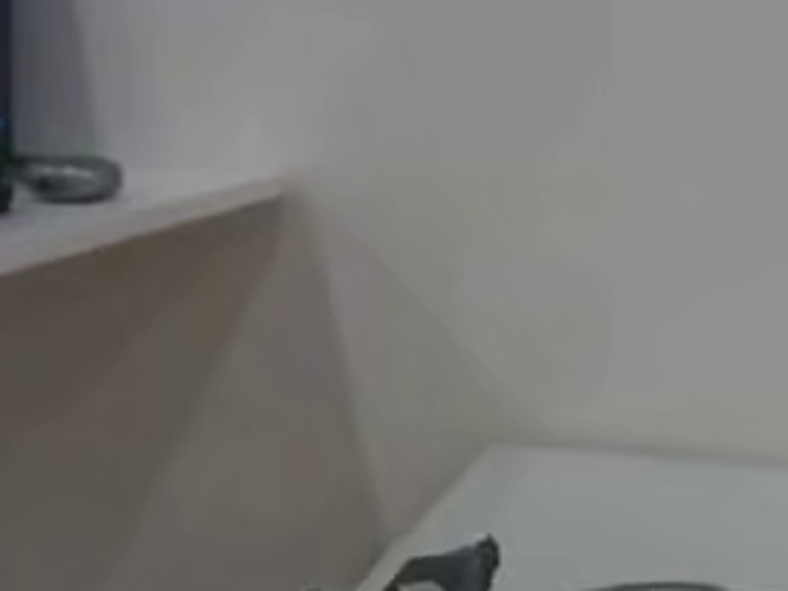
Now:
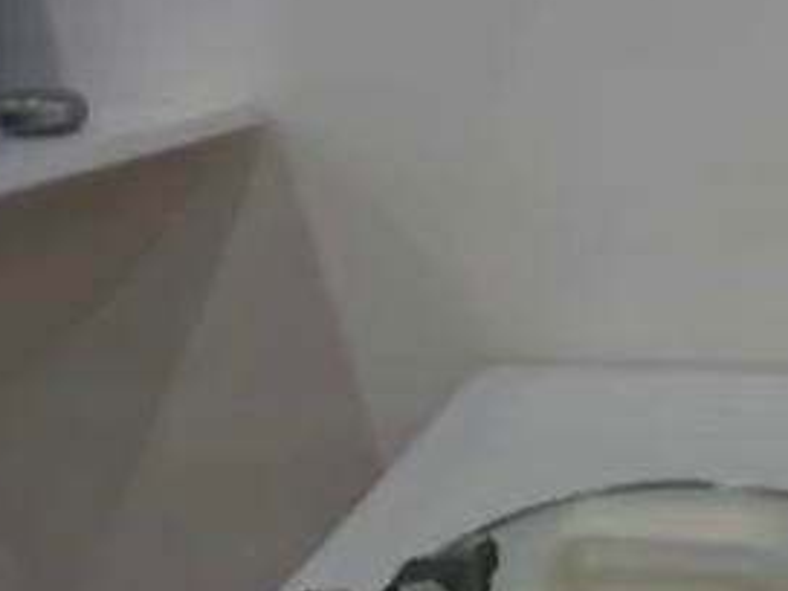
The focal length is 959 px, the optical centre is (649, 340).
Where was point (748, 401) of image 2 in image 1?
[755, 497]
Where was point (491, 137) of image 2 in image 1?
[513, 220]
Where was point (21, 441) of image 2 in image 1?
[25, 489]
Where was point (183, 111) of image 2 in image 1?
[214, 180]
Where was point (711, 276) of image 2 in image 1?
[723, 369]
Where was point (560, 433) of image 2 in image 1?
[567, 521]
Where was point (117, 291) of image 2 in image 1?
[133, 347]
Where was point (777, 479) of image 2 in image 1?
[782, 584]
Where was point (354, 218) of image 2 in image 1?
[374, 291]
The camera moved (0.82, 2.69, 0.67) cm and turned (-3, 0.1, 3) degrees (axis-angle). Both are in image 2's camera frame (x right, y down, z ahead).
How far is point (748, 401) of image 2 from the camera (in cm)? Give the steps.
In image 1: (755, 497)
Lens distortion: small
Without the rotation = (755, 497) rotated by (3, -0.1, -3) degrees = (759, 440)
Parallax in y = 440 − 401 = 39 px
Pixels from centre = 440 − 340 = 100 px
Depth = (focal length × move down − pixels from centre × move ahead) ÷ parallax = (959 × 2.69 − 100 × 0.67) ÷ 39 = (2579.71 − 67) ÷ 39 = 2512.71 ÷ 39 = 64.4 cm
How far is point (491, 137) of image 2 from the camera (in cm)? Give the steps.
In image 1: (513, 220)
Lens distortion: small
Without the rotation = (513, 220) rotated by (3, -0.1, -3) degrees = (503, 176)
Parallax in y = 176 − 137 = 39 px
Pixels from centre = 176 − 340 = -164 px
Depth = (focal length × move down − pixels from centre × move ahead) ÷ parallax = (959 × 2.69 − (-164) × 0.67) ÷ 39 = (2579.71 − (-109.88)) ÷ 39 = 2689.59 ÷ 39 = 69.0 cm
